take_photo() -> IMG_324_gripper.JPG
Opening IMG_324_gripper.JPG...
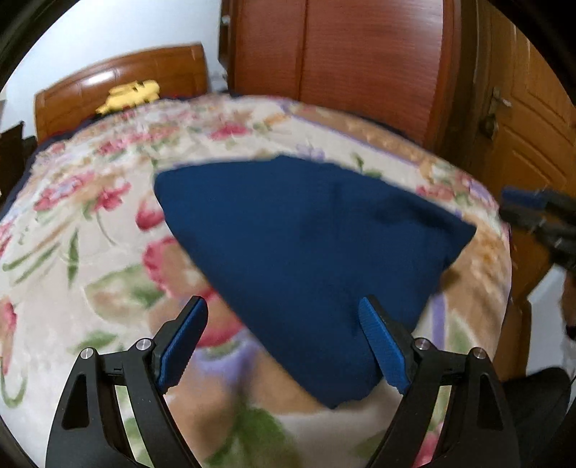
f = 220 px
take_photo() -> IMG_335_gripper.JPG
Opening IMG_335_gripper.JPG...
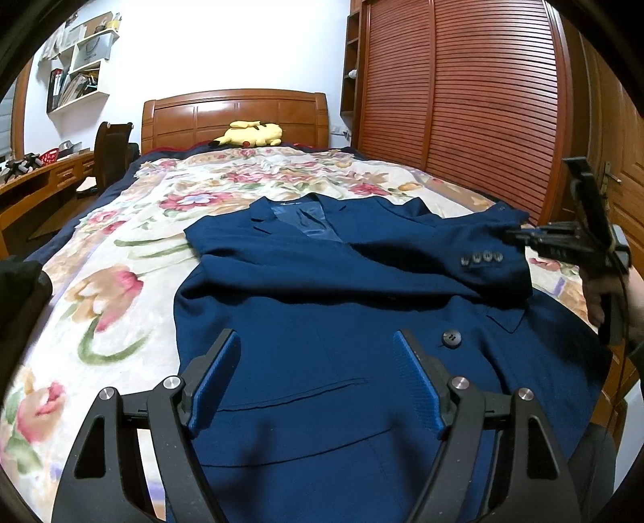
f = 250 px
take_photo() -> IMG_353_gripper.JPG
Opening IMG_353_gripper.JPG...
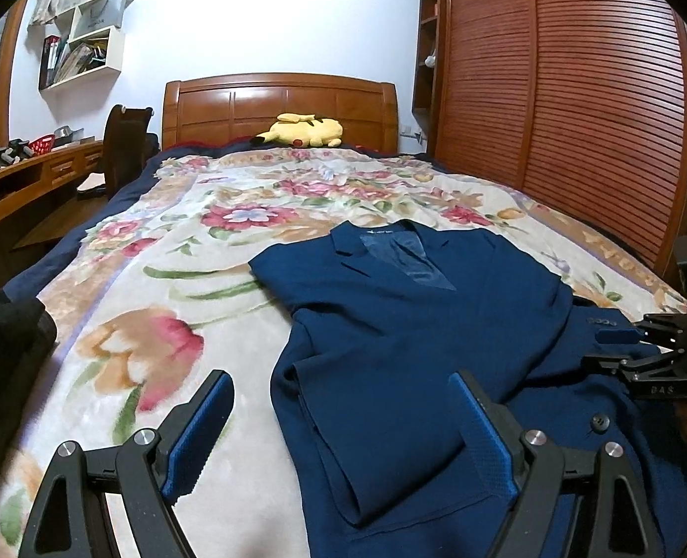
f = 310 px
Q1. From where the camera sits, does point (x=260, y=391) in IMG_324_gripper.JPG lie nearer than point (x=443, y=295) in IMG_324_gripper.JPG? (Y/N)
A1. Y

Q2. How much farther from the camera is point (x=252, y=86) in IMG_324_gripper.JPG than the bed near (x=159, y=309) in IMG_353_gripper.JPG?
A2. 841 mm

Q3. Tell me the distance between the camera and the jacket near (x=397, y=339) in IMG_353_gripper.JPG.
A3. 251 mm

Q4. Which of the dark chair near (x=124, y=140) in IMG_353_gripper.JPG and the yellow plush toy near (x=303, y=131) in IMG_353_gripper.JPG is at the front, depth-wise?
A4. The dark chair

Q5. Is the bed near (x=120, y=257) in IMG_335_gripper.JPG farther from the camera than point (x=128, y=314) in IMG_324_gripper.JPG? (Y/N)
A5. Y

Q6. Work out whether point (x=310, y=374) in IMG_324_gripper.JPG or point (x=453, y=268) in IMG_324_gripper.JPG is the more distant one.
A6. Point (x=453, y=268) in IMG_324_gripper.JPG

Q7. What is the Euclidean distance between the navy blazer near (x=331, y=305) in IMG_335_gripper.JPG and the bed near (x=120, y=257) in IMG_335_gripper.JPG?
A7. 350 mm

